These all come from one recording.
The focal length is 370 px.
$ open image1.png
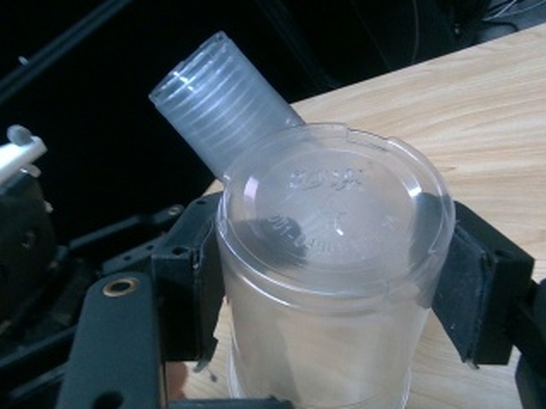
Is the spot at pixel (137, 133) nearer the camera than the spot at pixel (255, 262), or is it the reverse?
The spot at pixel (255, 262)
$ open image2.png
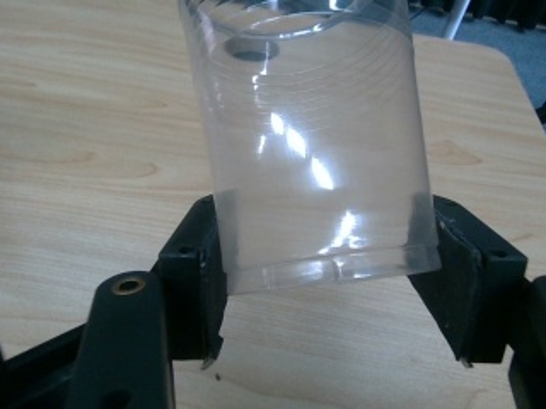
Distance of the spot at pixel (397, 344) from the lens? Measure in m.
0.171 meters
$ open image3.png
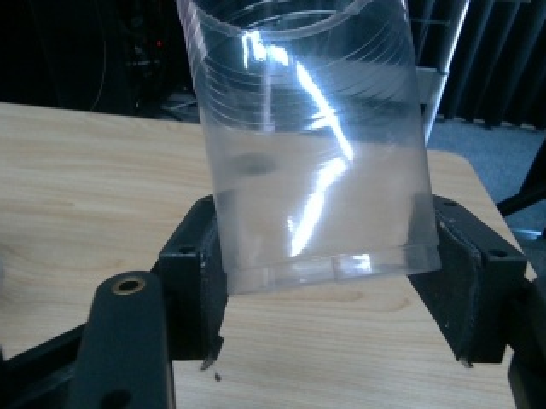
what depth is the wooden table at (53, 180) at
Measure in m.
0.361 meters
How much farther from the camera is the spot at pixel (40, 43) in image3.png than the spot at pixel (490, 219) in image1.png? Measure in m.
1.060 meters
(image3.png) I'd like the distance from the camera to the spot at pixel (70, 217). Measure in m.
0.317 meters
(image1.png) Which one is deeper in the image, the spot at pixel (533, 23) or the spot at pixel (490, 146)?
The spot at pixel (533, 23)
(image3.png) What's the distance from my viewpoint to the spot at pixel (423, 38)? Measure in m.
1.845 meters
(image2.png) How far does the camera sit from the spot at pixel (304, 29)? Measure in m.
0.076 meters
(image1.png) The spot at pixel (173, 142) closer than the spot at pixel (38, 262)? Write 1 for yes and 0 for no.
0
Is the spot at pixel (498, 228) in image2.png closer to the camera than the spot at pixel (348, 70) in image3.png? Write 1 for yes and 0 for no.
0
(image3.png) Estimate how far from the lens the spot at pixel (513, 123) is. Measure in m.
2.046 meters
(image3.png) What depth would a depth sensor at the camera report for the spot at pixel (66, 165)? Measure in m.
0.383 meters
